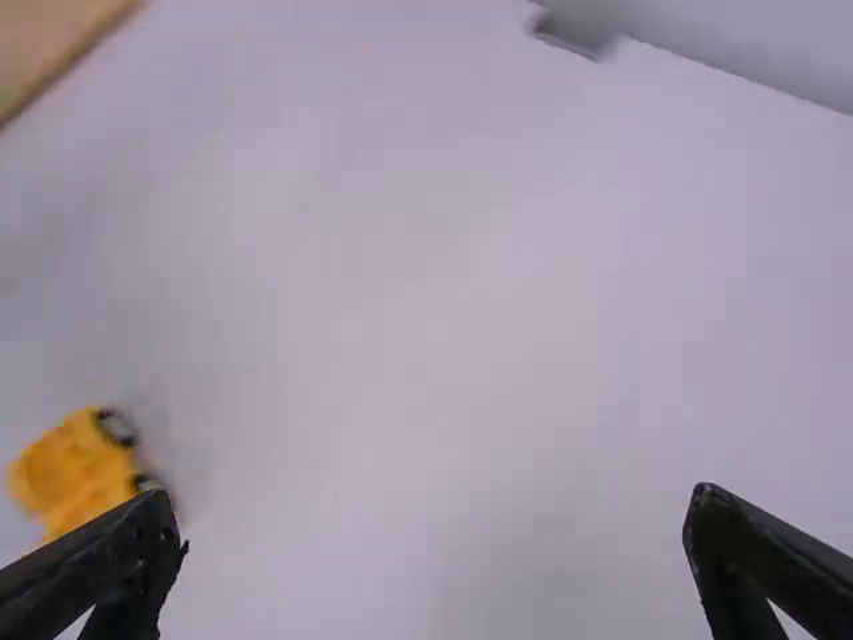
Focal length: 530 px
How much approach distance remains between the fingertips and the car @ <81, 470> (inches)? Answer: 5.8 in
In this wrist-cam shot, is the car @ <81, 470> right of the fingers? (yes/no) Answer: no
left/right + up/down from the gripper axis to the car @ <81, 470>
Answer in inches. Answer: left 7.5 in and down 4.8 in
